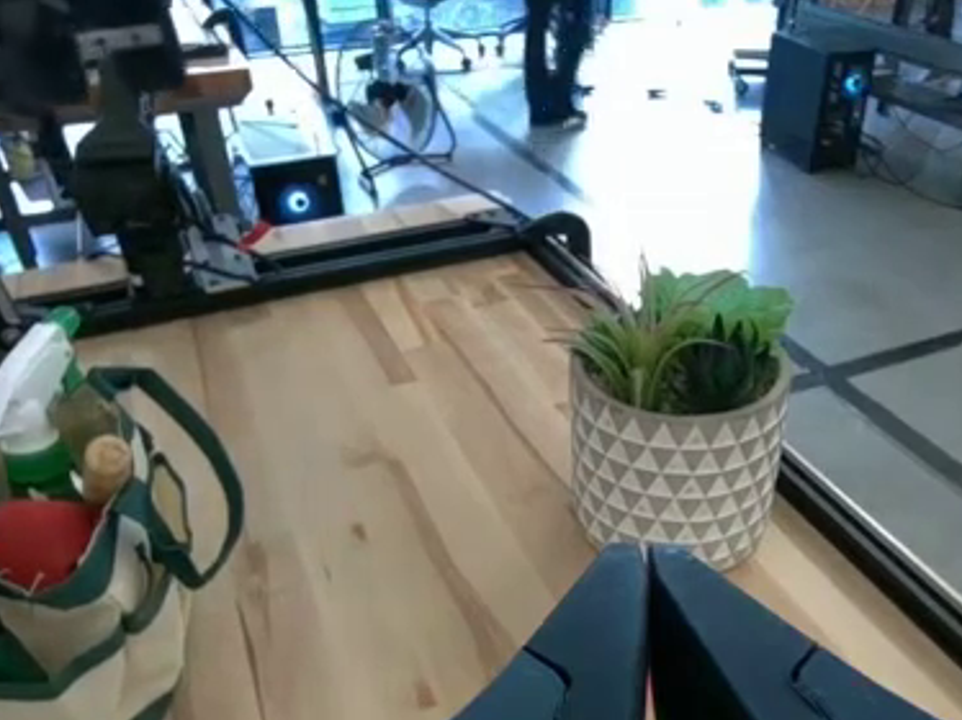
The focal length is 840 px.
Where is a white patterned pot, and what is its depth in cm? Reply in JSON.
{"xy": [672, 471], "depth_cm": 46.6}
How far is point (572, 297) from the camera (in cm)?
82.9
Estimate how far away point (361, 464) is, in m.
0.61
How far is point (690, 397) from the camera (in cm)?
46.2
